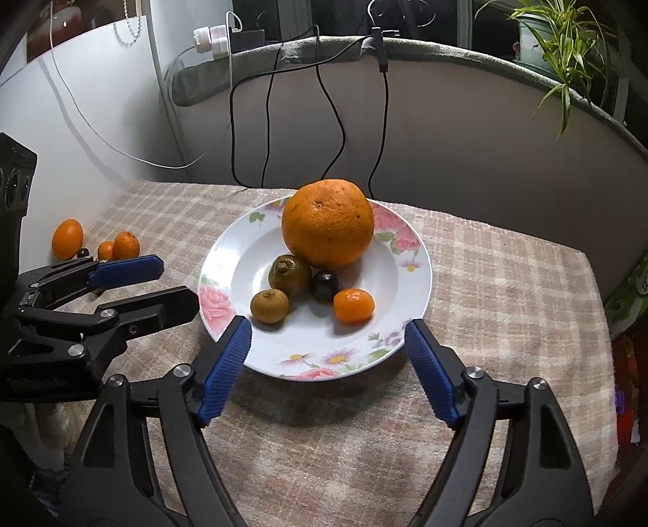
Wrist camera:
> Point (190, 325) from point (386, 196), distance? Give it in centimeters. No need to be exact. Number only.
36
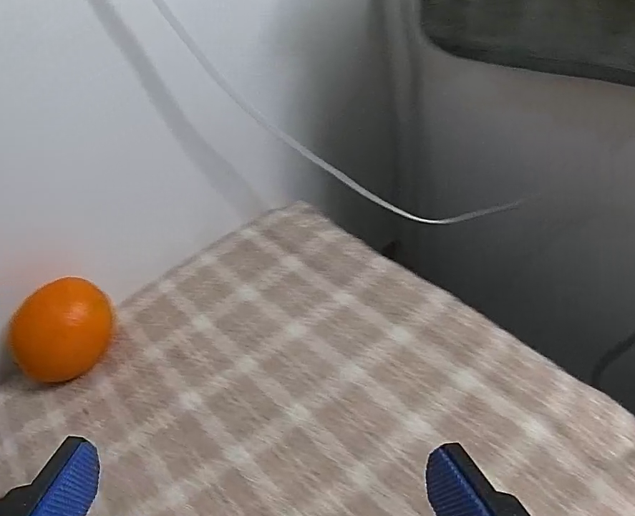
> Point (220, 130) from point (593, 137), distance? Give it in centimeters. No need to be exact. Number only.
27
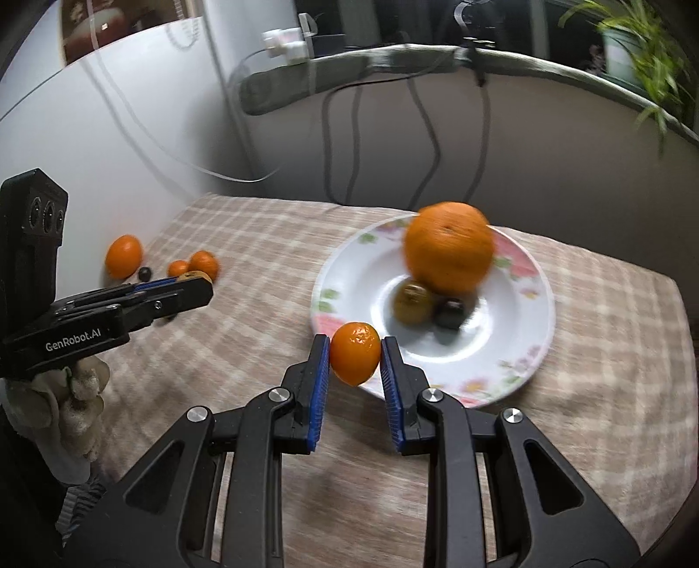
> Point (205, 384) from point (455, 392), distance? Give it in centimeters. No need to be exact. Number only.
19
